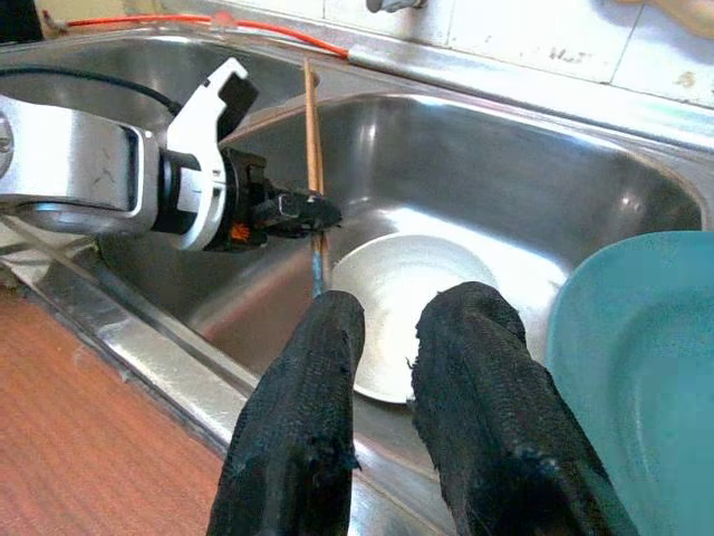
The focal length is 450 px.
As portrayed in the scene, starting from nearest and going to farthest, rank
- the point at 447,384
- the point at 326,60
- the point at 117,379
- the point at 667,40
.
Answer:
the point at 447,384 < the point at 117,379 < the point at 667,40 < the point at 326,60

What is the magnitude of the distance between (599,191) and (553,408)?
410 mm

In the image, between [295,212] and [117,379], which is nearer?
[117,379]

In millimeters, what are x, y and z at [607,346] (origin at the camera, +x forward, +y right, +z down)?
(164, 92, 31)

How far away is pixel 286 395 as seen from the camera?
0.218ft

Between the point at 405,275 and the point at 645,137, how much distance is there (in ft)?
0.854

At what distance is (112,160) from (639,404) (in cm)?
25.3

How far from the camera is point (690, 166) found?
376mm

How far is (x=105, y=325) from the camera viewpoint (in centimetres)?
20.0

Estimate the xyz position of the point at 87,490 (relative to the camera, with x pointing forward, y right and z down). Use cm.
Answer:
(14.6, -8.7, 7.4)

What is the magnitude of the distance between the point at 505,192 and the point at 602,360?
0.340 metres

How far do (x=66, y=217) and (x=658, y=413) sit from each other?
264mm

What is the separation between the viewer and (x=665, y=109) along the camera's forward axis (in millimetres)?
426

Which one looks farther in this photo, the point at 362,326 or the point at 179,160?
the point at 179,160

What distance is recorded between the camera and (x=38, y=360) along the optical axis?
0.185 meters

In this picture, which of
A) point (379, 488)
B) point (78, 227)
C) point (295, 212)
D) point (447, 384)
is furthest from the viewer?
point (295, 212)

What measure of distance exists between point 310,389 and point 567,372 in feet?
0.348

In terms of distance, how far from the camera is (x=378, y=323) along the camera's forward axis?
41.1 cm

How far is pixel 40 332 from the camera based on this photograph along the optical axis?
198 mm

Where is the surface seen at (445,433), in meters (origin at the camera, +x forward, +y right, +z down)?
(0.078, 0.016, 0.030)

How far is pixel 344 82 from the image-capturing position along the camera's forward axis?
1.692 ft

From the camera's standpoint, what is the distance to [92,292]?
0.215 metres

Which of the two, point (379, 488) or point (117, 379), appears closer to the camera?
point (379, 488)
